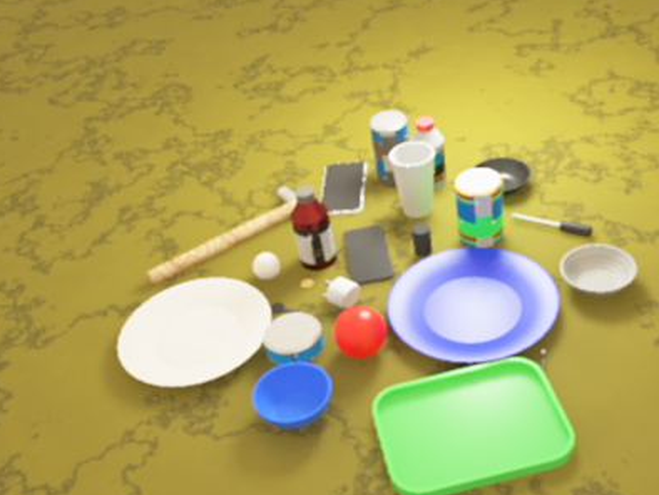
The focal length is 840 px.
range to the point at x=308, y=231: 1.3 m.
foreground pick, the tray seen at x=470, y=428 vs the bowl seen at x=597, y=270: The tray.
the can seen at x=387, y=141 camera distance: 1.5 m.
